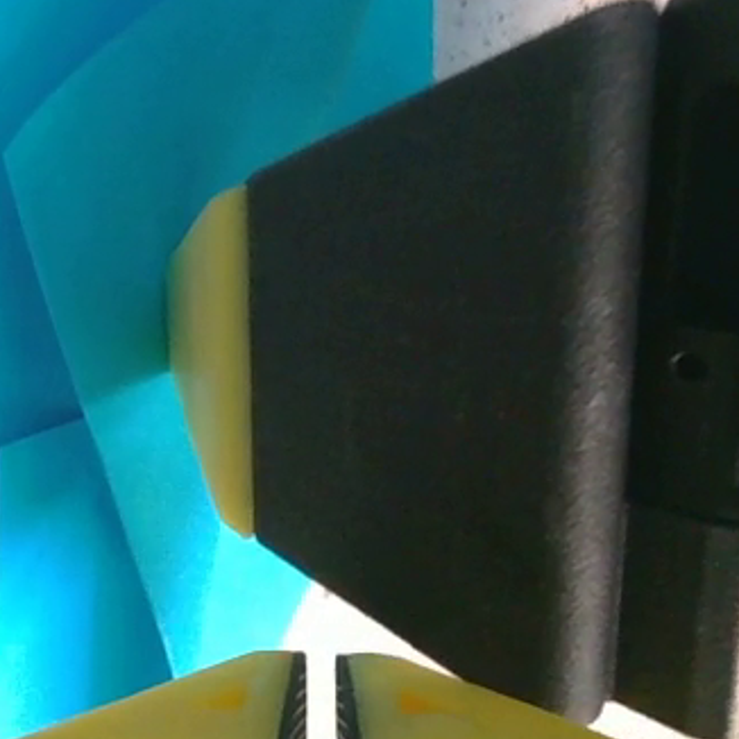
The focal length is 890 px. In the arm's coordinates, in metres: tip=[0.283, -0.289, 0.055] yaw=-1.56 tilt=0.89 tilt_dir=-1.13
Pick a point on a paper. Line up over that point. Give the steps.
Paper: pixel (150, 100)
Spot straight below the gripper: (85, 582)
Error right in the picture ~ 0.012 m
Error up in the picture ~ 0.067 m
Picture right, in the arm's axes = (cos(yaw), sin(yaw)) = (cos(-1.56), sin(-1.56)) = (0.011, -1.000)
Picture up, in the arm's axes = (-sin(yaw), cos(yaw)) = (1.000, 0.011)
Move = error right * picture right + error up * picture up = 0.012 * (0.011, -1.000) + 0.067 * (1.000, 0.011) = (0.067, -0.011) m
Goal = tip + move = (0.283, -0.289) + (0.067, -0.011) = (0.350, -0.300) m
Length of the move = sqrt(0.067**2 + (-0.011)**2) = 0.068 m
Already lined up (within 0.02 m)? 0.068 >= 0.02, so no
